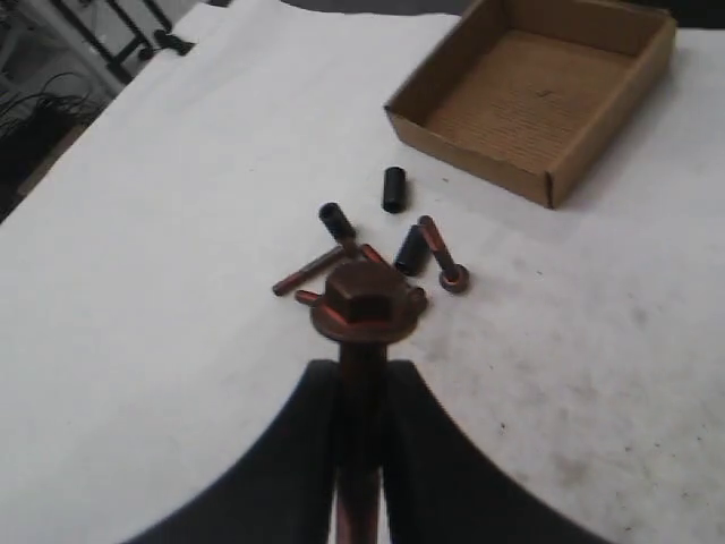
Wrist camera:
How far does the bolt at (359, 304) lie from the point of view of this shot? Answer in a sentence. It's about 96mm away.
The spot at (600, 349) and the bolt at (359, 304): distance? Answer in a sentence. That's roughly 270mm.
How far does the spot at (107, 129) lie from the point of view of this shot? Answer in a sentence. That's 650mm.
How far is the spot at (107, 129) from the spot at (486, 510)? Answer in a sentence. That's roughly 685mm.
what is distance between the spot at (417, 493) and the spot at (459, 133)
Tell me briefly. approx 402mm
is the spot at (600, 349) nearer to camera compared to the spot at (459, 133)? Yes
